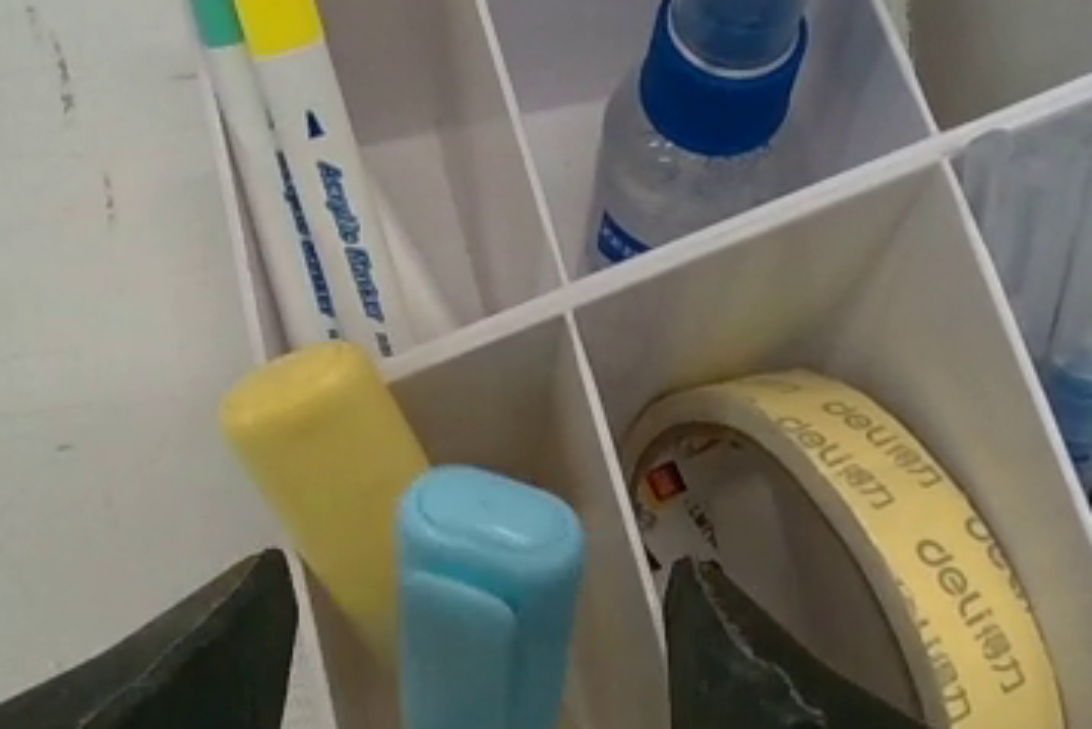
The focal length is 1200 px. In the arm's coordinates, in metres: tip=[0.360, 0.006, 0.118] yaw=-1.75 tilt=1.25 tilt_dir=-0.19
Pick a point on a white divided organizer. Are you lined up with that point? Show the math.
White divided organizer: at (767, 260)
Where the gripper would land if lowered vertically: (475, 590)
Error right in the image ≈ 0.041 m
Error up in the image ≈ 0.050 m
Image right, in the arm's axes = (cos(yaw), sin(yaw)) = (cos(-1.75), sin(-1.75)) = (-0.178, -0.984)
Image up, in the arm's axes = (-sin(yaw), cos(yaw)) = (0.984, -0.178)
Move = error right × image right + error up × image up = 0.041 × (-0.178, -0.984) + 0.050 × (0.984, -0.178) = (0.042, -0.049) m
Goal = tip + move = (0.360, 0.006) + (0.042, -0.049) = (0.402, -0.043) m
Length of the move = √(0.042² + (-0.049)²) = 0.065 m
Lined up (within 0.02 m)? 0.065 ≥ 0.02, so no
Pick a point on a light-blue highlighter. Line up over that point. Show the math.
Light-blue highlighter: at (483, 715)
Where the gripper would land if lowered vertically: (475, 590)
Error right in the image ≈ 0.002 m
Error up in the image ≈ -0.015 m
Image right, in the arm's axes = (cos(yaw), sin(yaw)) = (cos(-1.75), sin(-1.75)) = (-0.178, -0.984)
Image up, in the arm's axes = (-sin(yaw), cos(yaw)) = (0.984, -0.178)
Move = error right × image right + error up × image up = 0.002 × (-0.178, -0.984) + (-0.015) × (0.984, -0.178) = (-0.015, 0.001) m
Goal = tip + move = (0.360, 0.006) + (-0.015, 0.001) = (0.345, 0.007) m
Length of the move = √((-0.015)² + 0.001²) = 0.015 m
Lined up to begin with (within 0.02 m)? 0.015 < 0.02, so yes
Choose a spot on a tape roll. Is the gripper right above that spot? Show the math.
Tape roll: at (889, 544)
Where the gripper would land if lowered vertically: (475, 590)
Error right in the image ≈ 0.055 m
Error up in the image ≈ 0.009 m
Image right, in the arm's axes = (cos(yaw), sin(yaw)) = (cos(-1.75), sin(-1.75)) = (-0.178, -0.984)
Image up, in the arm's axes = (-sin(yaw), cos(yaw)) = (0.984, -0.178)
Move = error right × image right + error up × image up = 0.055 × (-0.178, -0.984) + 0.009 × (0.984, -0.178) = (-0.001, -0.056) m
Goal = tip + move = (0.360, 0.006) + (-0.001, -0.056) = (0.359, -0.050) m
Length of the move = √((-0.001)² + (-0.056)²) = 0.056 m
Lined up (within 0.02 m)? 0.056 ≥ 0.02, so no
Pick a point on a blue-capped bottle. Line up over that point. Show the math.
Blue-capped bottle: at (709, 44)
Where the gripper would land if lowered vertically: (475, 590)
Error right in the image ≈ 0.030 m
Error up in the image ≈ 0.074 m
Image right, in the arm's axes = (cos(yaw), sin(yaw)) = (cos(-1.75), sin(-1.75)) = (-0.178, -0.984)
Image up, in the arm's axes = (-sin(yaw), cos(yaw)) = (0.984, -0.178)
Move = error right × image right + error up × image up = 0.030 × (-0.178, -0.984) + 0.074 × (0.984, -0.178) = (0.067, -0.043) m
Goal = tip + move = (0.360, 0.006) + (0.067, -0.043) = (0.427, -0.037) m
Length of the move = √(0.067² + (-0.043)²) = 0.080 m
Lined up to begin with (within 0.02 m)? 0.080 ≥ 0.02, so no
